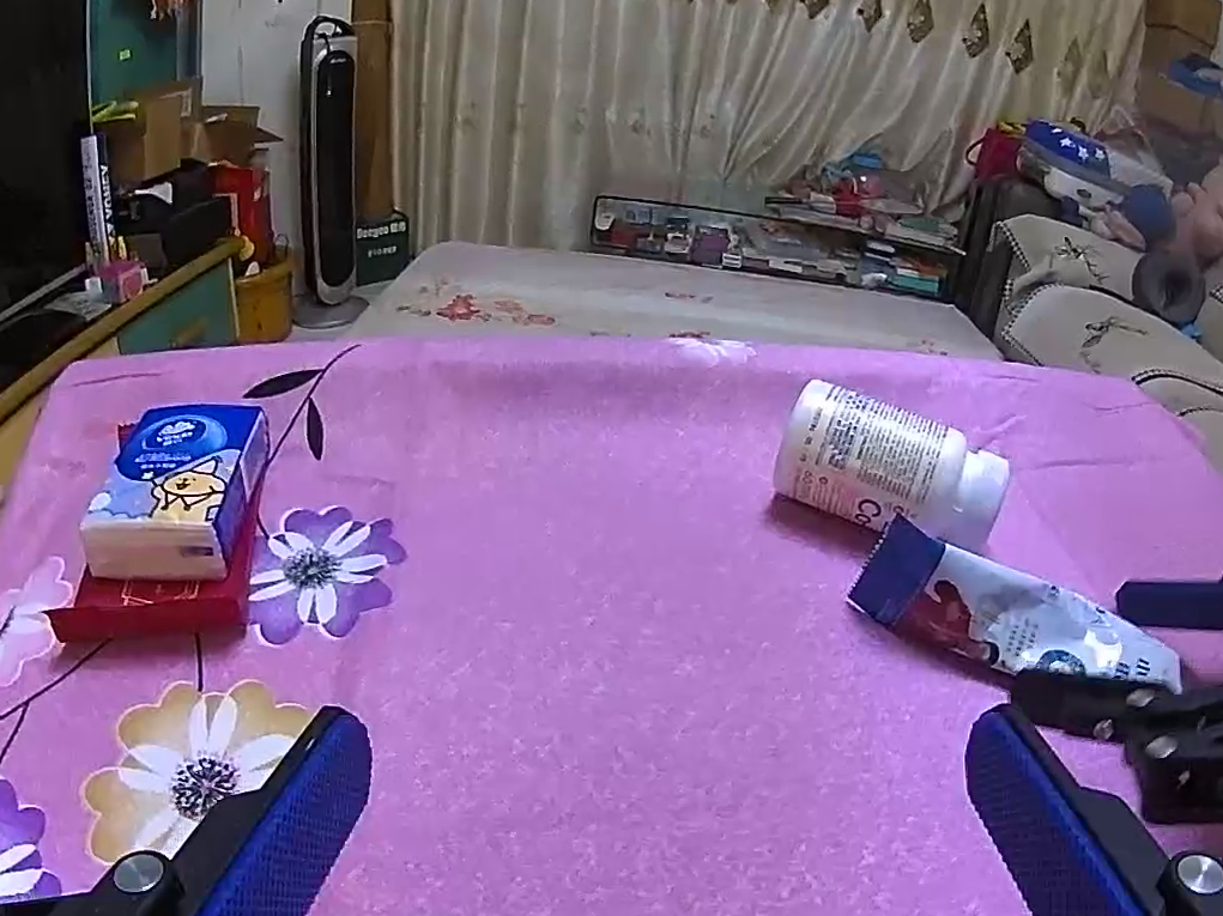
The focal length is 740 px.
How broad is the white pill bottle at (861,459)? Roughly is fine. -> Around 4 centimeters, I'd say.
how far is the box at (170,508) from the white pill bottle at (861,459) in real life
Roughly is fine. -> My estimate is 23 centimeters.
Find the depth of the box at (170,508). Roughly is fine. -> About 19 centimeters.
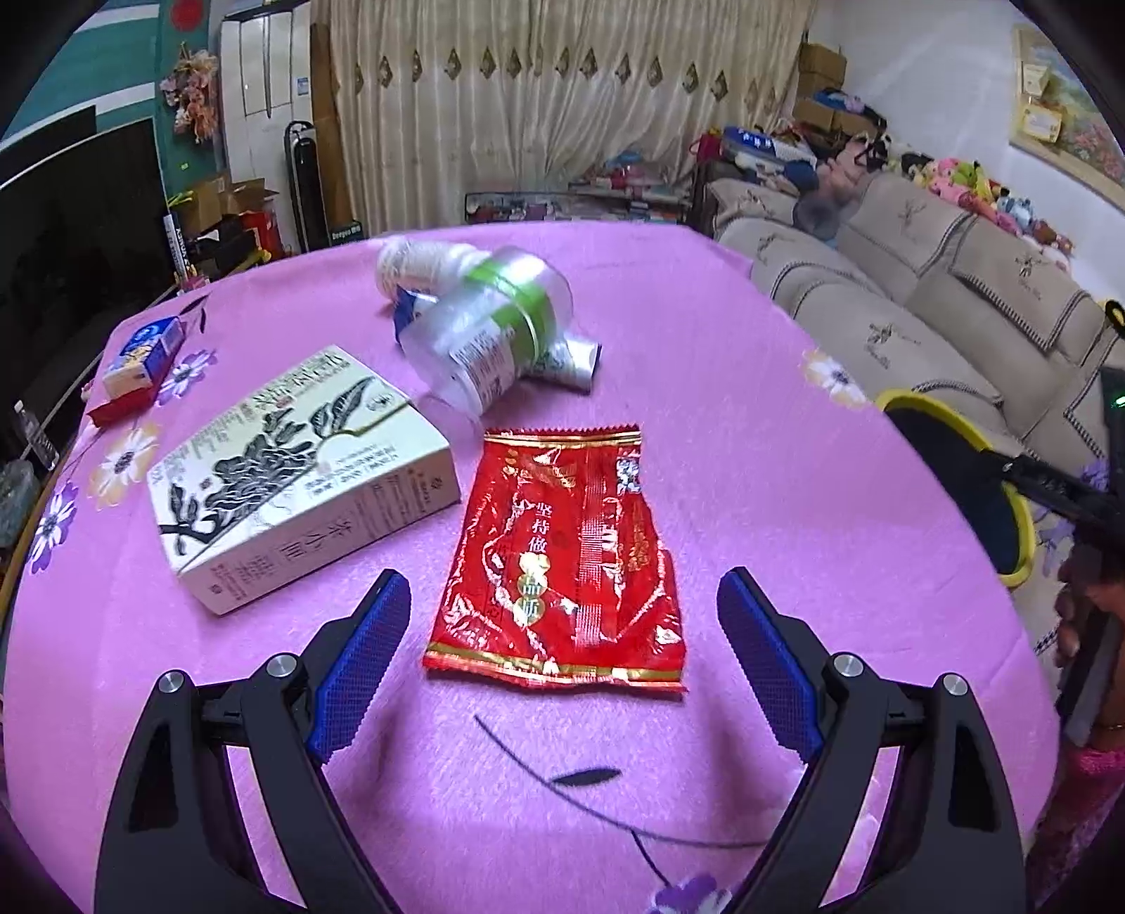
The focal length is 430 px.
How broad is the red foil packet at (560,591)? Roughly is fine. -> Around 8 centimeters, I'd say.
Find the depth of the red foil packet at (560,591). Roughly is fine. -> About 14 centimeters.
